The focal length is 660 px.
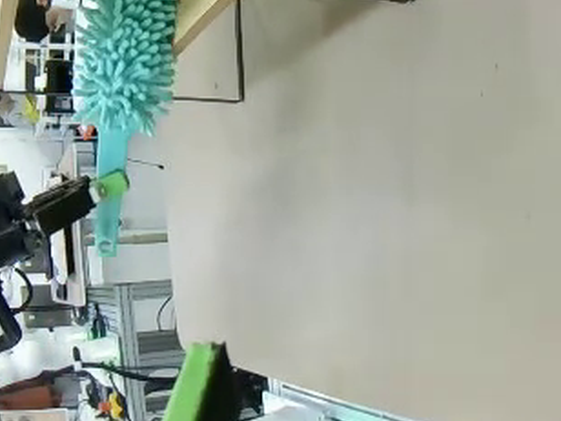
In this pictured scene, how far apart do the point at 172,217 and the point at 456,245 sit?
0.792 metres

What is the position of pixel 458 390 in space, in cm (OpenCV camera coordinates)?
(14.4, 15.4, 52.5)

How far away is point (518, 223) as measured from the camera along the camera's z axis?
1.484 feet

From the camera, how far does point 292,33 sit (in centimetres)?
76.6

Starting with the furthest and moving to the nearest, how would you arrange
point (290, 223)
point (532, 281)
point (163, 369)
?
point (163, 369), point (290, 223), point (532, 281)

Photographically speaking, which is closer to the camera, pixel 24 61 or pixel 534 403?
pixel 534 403

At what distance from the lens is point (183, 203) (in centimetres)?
117.0

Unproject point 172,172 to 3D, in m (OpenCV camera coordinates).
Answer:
(-0.204, -0.069, 1.220)

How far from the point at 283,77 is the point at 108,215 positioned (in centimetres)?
27.4

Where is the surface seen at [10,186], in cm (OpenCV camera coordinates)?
(-28.4, -1.9, 65.0)

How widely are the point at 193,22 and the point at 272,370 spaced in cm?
48.3

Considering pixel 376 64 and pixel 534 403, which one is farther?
pixel 376 64

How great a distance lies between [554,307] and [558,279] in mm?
20

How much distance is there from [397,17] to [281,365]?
1.556ft

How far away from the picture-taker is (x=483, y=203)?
0.485 meters

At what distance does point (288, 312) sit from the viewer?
0.804 meters

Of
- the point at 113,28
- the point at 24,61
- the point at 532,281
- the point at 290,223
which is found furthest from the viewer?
the point at 24,61

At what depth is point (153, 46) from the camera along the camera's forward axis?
62.5 cm

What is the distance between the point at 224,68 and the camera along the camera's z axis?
96.6cm

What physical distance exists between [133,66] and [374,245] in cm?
29.0

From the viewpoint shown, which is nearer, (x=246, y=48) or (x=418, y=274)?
(x=418, y=274)

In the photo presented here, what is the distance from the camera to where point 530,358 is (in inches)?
17.66

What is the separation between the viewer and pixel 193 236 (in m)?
1.123
